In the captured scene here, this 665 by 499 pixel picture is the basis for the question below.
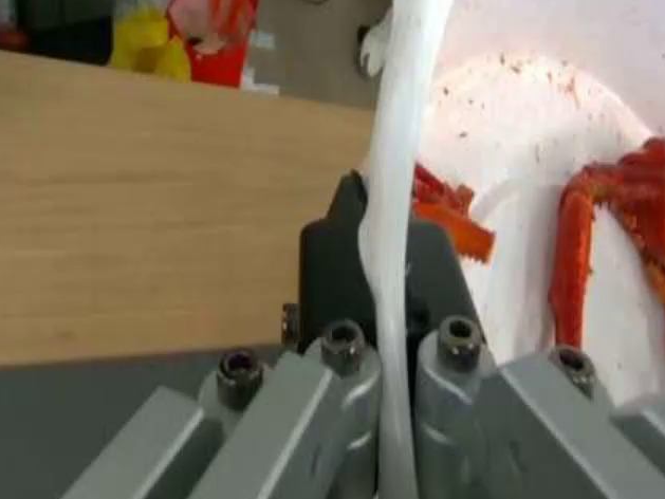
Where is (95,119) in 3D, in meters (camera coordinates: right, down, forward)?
(-0.248, -0.102, 0.525)

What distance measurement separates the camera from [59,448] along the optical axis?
0.393 metres

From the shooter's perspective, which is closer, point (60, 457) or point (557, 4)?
point (557, 4)

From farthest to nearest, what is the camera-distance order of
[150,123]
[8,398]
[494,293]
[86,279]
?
[150,123] → [86,279] → [8,398] → [494,293]

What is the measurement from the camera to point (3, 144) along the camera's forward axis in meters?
0.468

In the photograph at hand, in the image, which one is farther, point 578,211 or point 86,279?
point 86,279

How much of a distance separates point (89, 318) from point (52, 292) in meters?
0.036

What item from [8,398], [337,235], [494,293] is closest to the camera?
[337,235]

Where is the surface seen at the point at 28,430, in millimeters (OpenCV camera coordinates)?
(-232, 103, 387)

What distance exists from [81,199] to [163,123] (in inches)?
4.62

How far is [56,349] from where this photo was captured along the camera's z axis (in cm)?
42.0

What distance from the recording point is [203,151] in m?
0.572

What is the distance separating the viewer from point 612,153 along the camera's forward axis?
219mm

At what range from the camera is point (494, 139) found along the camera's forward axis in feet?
0.665

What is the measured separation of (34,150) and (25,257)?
8.9cm

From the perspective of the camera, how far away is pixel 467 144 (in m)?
0.198

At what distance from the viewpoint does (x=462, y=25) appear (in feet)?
0.615

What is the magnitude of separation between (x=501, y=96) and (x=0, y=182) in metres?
0.444

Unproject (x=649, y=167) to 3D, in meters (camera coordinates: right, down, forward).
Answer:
(0.128, -0.025, 0.209)

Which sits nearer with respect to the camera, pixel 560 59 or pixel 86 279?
pixel 560 59

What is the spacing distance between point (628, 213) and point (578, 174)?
0.075 ft

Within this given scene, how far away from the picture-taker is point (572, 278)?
0.192 meters

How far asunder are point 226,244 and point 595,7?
0.401 m
